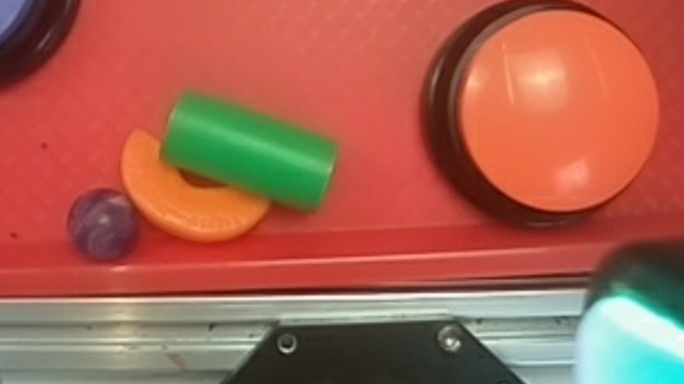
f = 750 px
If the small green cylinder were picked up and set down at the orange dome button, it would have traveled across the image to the right.
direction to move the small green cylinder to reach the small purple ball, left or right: left
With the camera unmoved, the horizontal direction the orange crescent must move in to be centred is right.
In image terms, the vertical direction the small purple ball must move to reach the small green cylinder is up.
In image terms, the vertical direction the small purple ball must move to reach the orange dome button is up.
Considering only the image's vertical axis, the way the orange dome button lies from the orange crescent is up.
